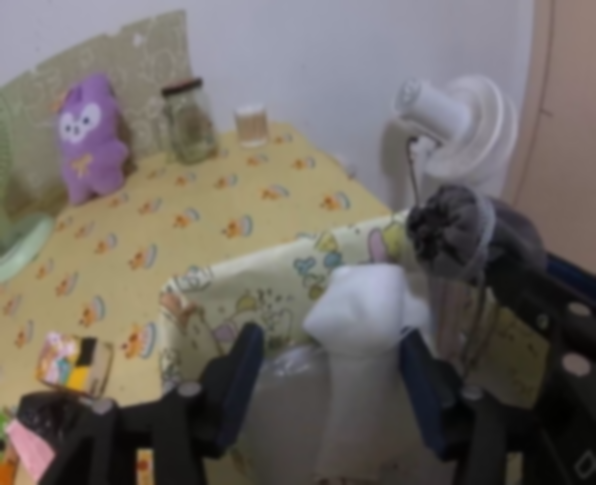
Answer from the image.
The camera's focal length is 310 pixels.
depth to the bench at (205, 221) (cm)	36.2
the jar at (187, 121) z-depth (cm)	46.0
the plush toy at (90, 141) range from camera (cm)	41.1
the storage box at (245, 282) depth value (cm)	15.7
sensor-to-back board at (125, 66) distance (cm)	44.3
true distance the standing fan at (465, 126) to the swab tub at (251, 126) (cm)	44.4
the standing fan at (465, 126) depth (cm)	56.0
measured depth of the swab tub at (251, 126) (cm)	50.4
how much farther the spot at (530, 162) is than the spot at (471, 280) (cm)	75.5
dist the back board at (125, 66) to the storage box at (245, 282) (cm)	54.4
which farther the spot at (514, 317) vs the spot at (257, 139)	spot at (257, 139)
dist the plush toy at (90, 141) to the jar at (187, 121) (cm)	17.7
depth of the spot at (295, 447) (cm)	15.8
